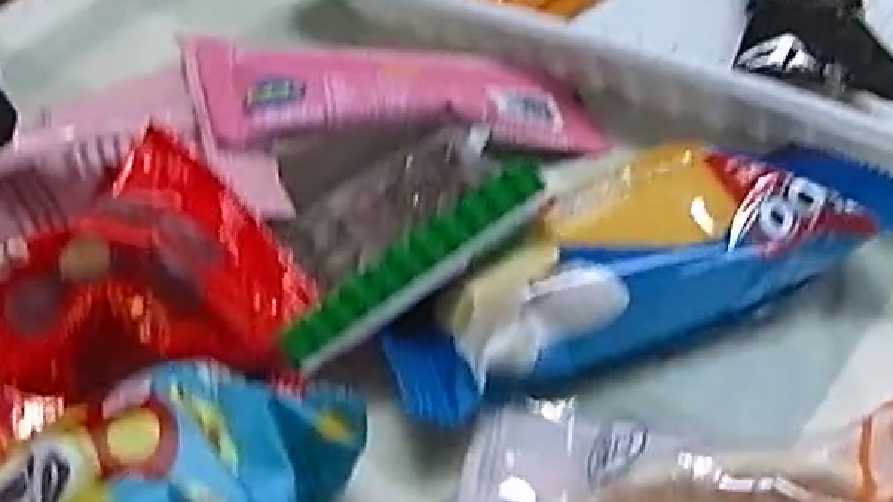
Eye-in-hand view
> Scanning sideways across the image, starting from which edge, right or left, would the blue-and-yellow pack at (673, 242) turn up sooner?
right
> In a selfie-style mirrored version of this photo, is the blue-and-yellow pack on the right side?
no
